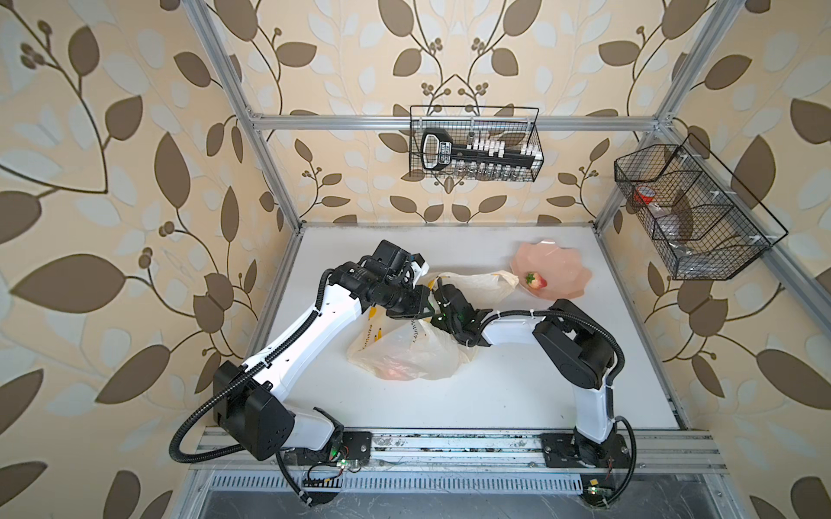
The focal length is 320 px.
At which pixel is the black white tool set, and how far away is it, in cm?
(465, 158), 85.4 cm
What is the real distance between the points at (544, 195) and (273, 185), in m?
0.957
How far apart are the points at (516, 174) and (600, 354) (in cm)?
54.1
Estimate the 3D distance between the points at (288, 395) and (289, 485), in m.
0.430
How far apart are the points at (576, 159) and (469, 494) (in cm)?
99.2
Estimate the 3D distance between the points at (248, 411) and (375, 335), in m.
0.446
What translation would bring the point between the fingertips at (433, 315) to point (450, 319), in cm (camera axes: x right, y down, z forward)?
4.0, 0.8, 0.1
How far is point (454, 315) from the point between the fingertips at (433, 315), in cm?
4.8
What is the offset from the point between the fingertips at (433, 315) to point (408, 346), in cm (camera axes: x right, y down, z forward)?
-6.0, 7.2, 0.1
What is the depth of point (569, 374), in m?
0.531
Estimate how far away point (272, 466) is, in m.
0.737
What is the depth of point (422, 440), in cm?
76.9
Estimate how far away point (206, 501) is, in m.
0.702
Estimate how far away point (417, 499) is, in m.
0.701
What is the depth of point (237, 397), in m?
0.452
